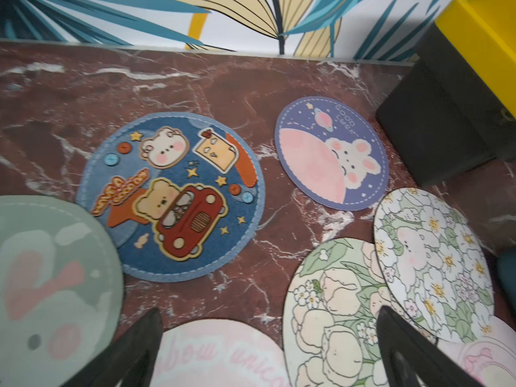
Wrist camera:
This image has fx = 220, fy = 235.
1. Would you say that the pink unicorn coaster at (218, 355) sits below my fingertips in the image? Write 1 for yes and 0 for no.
1
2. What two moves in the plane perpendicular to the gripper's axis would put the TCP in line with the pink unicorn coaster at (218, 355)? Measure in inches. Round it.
left: 2 inches, down: 4 inches
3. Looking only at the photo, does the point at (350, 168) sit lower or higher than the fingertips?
higher
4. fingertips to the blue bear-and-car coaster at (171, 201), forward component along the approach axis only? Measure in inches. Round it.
roughly 5 inches
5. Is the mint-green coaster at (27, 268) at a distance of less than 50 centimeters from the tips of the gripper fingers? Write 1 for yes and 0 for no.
1
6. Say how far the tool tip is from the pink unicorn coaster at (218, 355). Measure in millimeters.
roughly 125 millimeters
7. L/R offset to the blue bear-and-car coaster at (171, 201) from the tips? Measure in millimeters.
left: 99 millimeters
